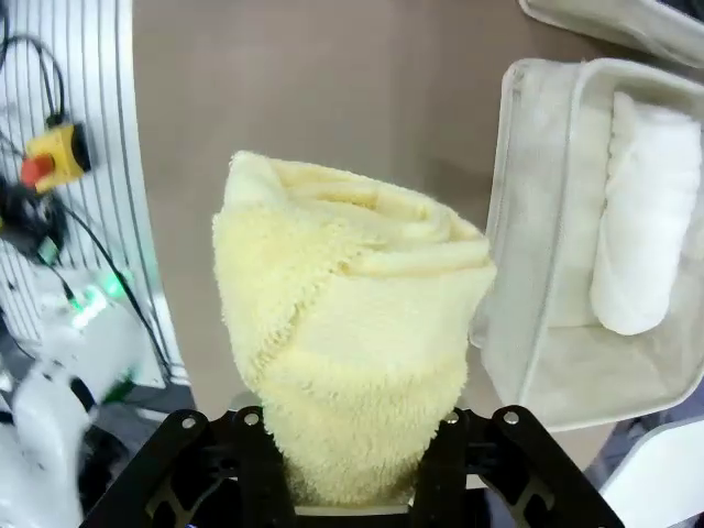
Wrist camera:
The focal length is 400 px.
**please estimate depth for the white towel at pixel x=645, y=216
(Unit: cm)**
Somewhere near 25.4 centimetres.

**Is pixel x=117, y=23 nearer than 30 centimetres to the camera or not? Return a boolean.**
false

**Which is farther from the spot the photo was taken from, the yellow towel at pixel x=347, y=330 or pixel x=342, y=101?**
It's pixel x=342, y=101.

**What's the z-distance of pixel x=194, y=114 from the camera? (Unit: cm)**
It's roughly 30.2 centimetres from the lens.

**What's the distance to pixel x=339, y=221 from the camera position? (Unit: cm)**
I'd estimate 9.6 centimetres.

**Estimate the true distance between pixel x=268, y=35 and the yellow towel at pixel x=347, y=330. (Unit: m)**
That's roughly 0.279 metres.

